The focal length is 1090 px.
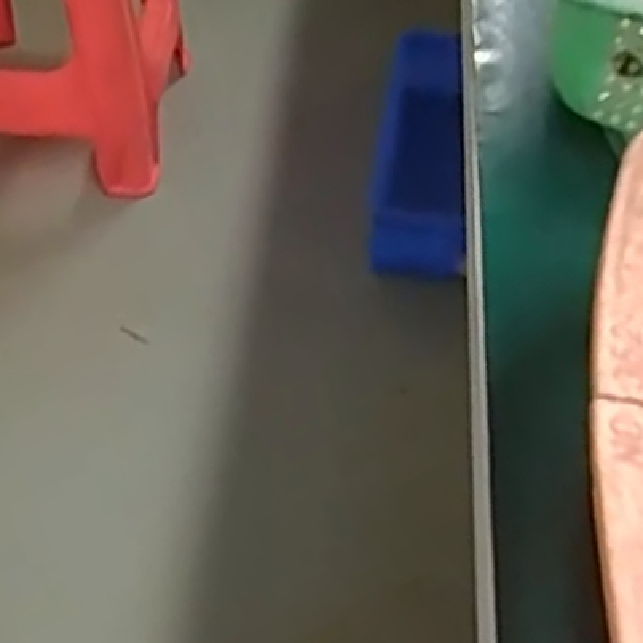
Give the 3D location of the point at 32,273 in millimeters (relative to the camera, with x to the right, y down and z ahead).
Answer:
(-397, -65, 1483)

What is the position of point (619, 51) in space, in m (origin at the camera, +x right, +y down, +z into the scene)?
(0.101, -0.091, 0.371)

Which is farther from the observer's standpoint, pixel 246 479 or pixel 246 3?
pixel 246 3

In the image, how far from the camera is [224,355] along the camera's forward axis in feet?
4.38

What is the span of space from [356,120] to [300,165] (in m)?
0.10

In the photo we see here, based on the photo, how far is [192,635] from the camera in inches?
47.32

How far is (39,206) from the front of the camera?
1.54 metres

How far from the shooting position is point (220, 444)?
50.24 inches

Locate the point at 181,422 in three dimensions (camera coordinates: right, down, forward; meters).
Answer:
(-0.166, 0.118, 1.295)

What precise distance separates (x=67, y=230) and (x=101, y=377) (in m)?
0.27

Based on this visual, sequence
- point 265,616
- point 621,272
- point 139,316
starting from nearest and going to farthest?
1. point 621,272
2. point 265,616
3. point 139,316

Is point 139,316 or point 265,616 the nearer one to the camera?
point 265,616

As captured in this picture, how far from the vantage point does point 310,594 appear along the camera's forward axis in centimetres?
120.2

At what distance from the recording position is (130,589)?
122.8cm

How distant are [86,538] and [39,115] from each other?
0.58 meters

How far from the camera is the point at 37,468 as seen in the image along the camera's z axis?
1.27 meters

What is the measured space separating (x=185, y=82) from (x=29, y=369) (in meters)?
0.56

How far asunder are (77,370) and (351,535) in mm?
405

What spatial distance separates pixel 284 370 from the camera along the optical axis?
129.1 centimetres

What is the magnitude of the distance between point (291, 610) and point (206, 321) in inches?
14.72

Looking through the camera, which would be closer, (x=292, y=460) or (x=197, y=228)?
(x=292, y=460)

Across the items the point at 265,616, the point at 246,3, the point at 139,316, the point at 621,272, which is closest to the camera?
the point at 621,272

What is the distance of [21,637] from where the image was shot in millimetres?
1204
